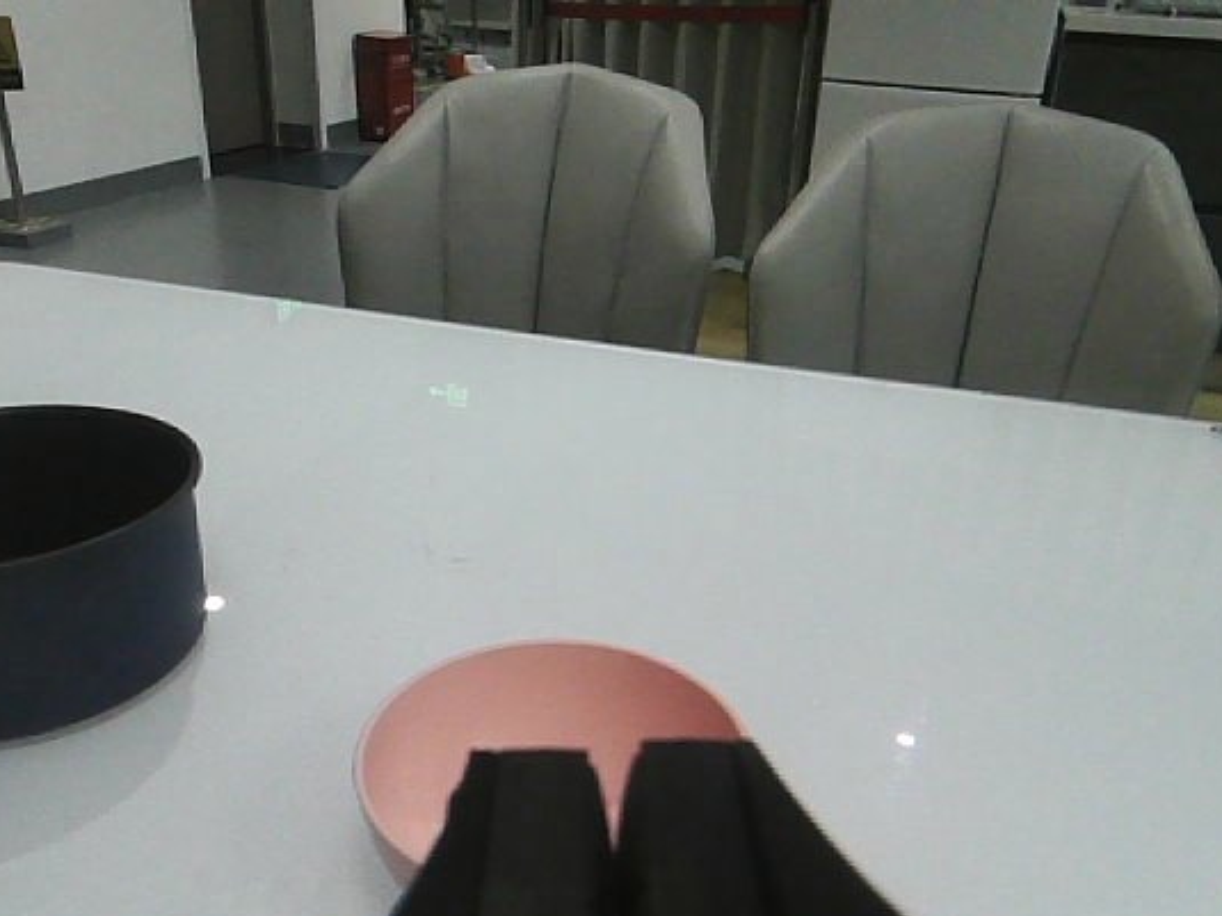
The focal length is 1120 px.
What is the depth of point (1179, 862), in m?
0.431
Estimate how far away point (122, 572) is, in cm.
45.8
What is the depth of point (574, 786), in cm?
10.3
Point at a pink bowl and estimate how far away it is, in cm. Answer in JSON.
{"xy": [597, 697], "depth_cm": 44.8}
